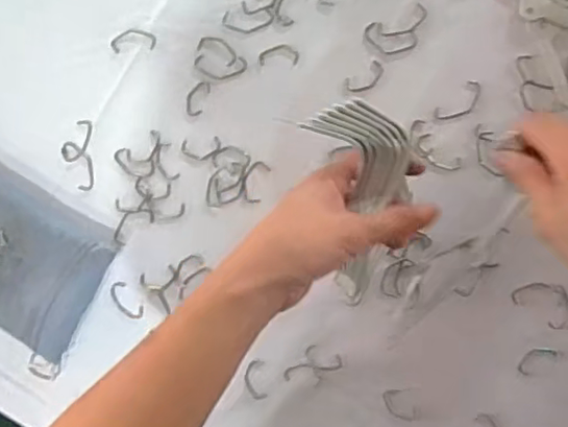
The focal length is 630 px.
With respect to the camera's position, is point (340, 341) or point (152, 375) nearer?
point (152, 375)

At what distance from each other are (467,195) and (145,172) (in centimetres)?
27.0

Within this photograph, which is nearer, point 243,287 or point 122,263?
point 243,287

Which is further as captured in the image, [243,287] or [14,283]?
[14,283]

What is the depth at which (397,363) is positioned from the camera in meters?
0.53

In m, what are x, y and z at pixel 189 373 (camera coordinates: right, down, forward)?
(-0.048, 0.080, 0.330)

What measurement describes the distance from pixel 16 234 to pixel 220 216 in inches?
6.77

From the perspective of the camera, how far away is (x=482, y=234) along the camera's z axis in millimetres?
508

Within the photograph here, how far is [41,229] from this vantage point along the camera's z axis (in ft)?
1.76

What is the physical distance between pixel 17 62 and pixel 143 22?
0.12 m

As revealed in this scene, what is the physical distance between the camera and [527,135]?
0.35 metres

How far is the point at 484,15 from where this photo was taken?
489mm

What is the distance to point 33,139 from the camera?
21.58 inches

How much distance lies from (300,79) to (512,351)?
0.911 ft

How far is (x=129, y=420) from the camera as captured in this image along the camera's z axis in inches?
12.32

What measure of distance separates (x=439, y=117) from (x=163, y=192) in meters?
0.24

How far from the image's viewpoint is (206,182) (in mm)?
534

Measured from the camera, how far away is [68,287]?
530 millimetres

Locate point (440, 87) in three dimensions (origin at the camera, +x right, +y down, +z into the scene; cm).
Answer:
(12.6, -10.3, 50.2)

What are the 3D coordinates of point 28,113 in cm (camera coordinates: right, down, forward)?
(-22.5, -8.9, 54.6)

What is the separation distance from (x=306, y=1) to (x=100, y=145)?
216 mm
